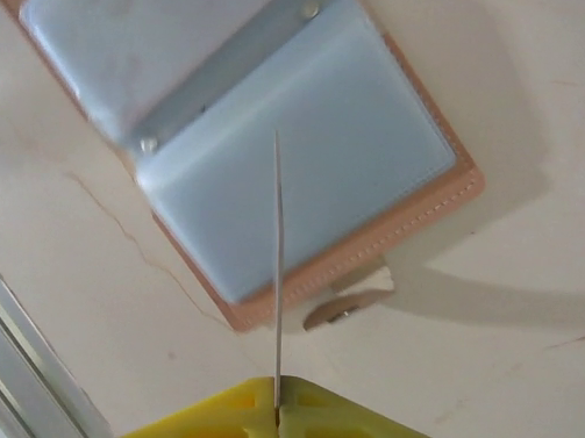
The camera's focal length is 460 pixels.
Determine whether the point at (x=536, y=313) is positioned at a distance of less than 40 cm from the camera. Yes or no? yes
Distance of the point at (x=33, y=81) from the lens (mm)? 177 mm
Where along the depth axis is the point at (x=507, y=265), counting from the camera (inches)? 6.1 in
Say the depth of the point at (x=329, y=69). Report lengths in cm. 14.6 cm
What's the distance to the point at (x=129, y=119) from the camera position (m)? 0.161 m
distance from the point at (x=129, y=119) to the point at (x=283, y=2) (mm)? 65 mm
